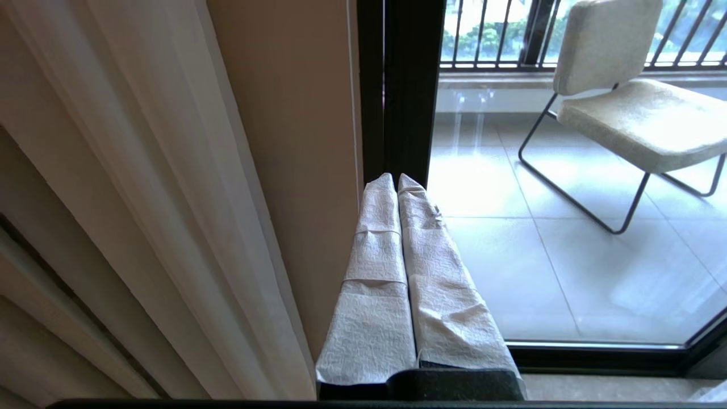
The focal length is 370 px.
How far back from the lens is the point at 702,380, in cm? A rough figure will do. About 118cm.
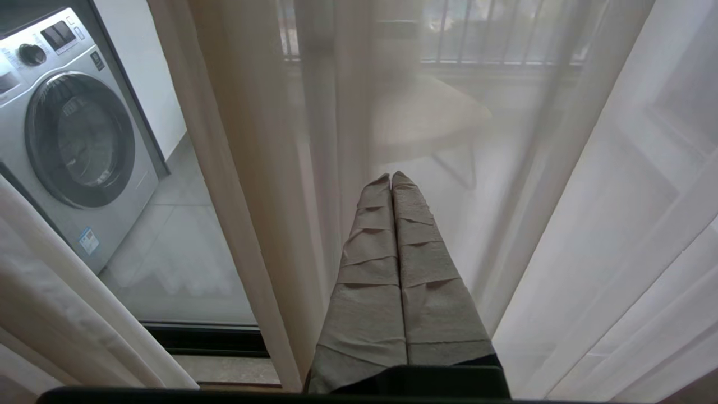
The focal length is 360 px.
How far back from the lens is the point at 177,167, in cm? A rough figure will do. About 154cm.
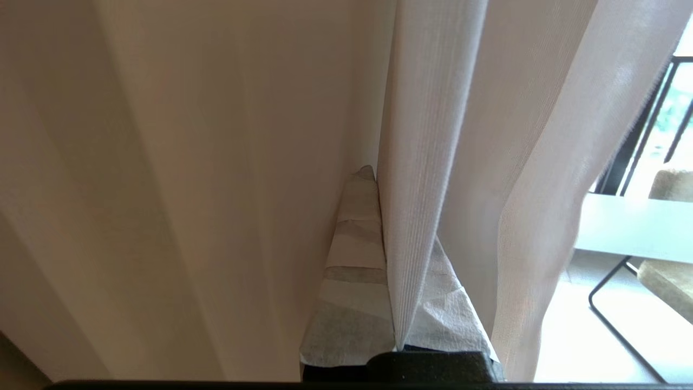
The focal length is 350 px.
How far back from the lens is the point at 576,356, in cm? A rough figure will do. About 127cm.
